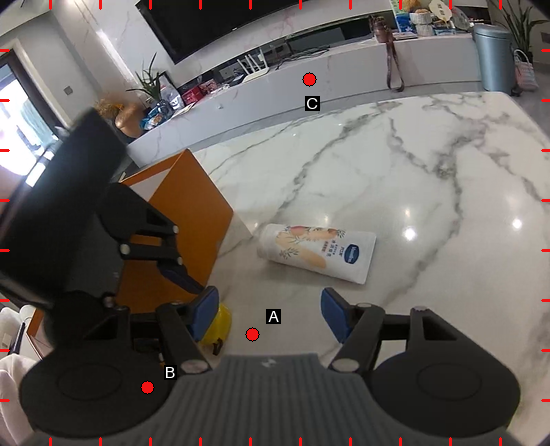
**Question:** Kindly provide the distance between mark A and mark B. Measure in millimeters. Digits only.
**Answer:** 185

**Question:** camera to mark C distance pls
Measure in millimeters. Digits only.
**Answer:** 1387

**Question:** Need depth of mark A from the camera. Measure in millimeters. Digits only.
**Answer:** 222

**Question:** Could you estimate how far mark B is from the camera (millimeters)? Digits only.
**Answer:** 46

